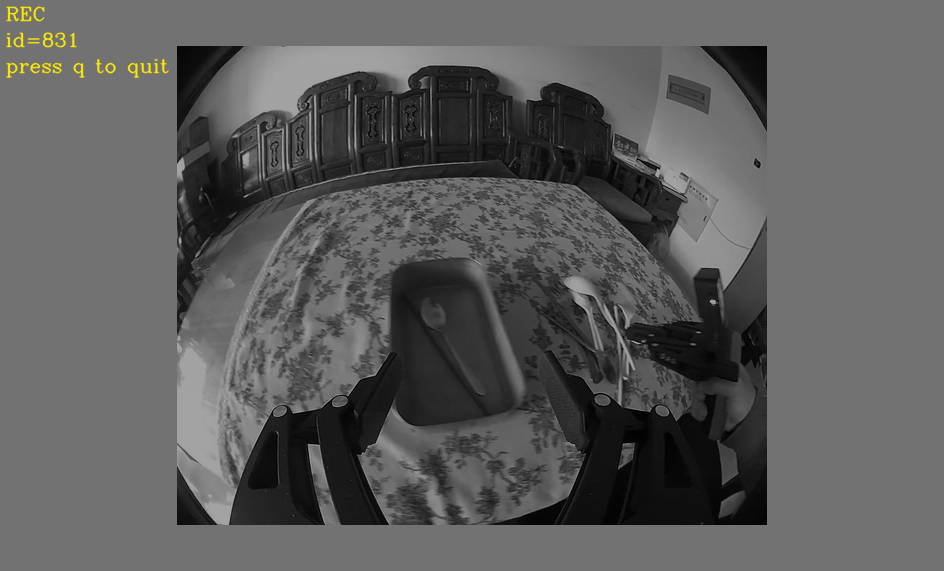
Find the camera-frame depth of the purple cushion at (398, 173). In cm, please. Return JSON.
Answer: {"estimate_cm": 100.6}
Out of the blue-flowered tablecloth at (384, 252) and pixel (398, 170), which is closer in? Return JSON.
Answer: {"estimate": "blue-flowered tablecloth at (384, 252)"}
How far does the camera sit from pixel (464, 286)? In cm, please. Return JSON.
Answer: {"estimate_cm": 34.2}
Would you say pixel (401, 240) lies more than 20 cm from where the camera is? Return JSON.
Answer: {"estimate": true}
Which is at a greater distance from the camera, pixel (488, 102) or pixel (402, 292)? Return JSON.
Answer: {"estimate": "pixel (488, 102)"}
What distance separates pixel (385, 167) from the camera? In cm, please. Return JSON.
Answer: {"estimate_cm": 109.0}
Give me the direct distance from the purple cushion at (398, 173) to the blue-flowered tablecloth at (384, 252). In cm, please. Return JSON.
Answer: {"estimate_cm": 85.6}
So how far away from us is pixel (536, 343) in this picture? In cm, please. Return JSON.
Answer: {"estimate_cm": 29.0}
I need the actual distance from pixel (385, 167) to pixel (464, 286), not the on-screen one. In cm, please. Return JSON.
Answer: {"estimate_cm": 115.6}
